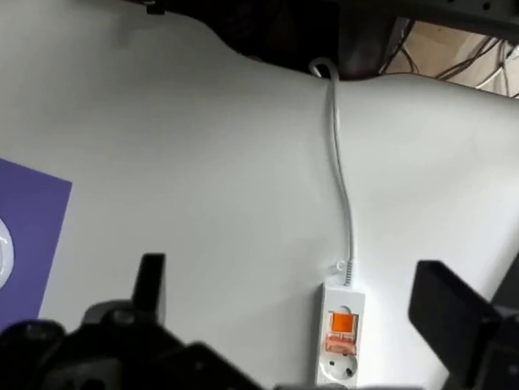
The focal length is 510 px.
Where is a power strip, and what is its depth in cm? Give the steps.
Pixel: (343, 299)
Edges: (319, 332), (360, 336)
Size in the image = √((360 - 319)² + (336 - 332)²) = 41 px
Real size ≈ 4.6 cm
Distance = focal length · real size / size in the image = 510 · 4.6 / 41 = 57.2 cm
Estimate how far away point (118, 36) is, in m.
0.651
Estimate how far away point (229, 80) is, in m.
0.618
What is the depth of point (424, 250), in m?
0.576
